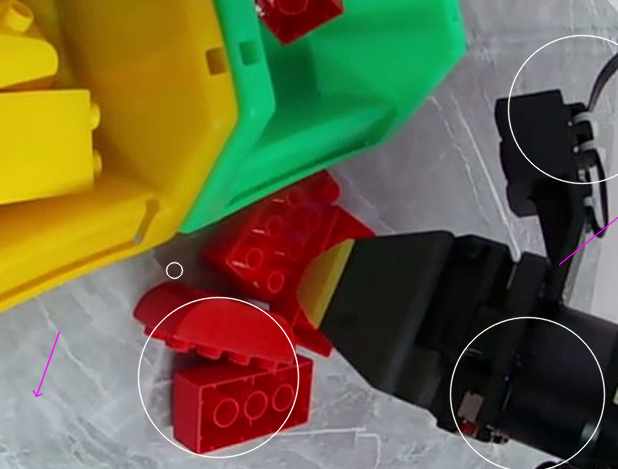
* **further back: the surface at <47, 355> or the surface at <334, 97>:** the surface at <334, 97>
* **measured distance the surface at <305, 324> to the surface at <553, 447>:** 4.8 inches
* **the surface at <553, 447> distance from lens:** 8.0 inches
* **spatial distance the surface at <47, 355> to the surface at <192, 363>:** 2.6 inches
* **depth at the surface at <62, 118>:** 6.7 inches
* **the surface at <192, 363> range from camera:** 10.2 inches
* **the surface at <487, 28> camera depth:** 15.8 inches
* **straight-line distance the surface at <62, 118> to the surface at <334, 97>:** 5.3 inches
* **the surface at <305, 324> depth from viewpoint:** 10.9 inches
